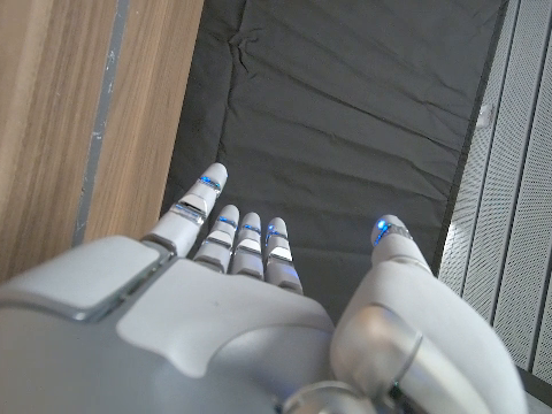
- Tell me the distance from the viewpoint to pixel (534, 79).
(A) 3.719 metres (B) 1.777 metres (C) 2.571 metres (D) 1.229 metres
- D
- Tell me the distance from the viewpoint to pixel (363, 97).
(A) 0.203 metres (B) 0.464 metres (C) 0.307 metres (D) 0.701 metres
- D
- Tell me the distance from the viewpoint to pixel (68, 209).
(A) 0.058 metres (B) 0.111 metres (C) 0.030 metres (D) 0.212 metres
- D
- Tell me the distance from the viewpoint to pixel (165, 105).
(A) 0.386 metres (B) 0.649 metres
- A
